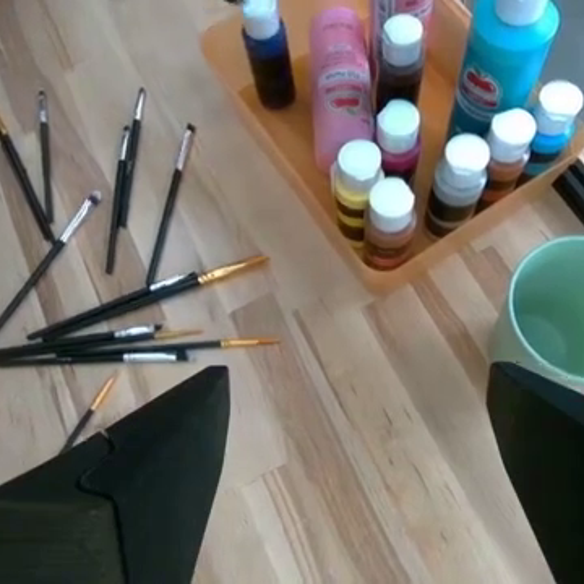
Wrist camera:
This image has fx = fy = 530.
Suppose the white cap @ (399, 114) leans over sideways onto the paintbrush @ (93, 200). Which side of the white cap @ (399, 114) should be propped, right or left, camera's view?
Left.
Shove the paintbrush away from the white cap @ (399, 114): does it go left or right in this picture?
Left.
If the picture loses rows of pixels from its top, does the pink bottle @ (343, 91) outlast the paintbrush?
No.
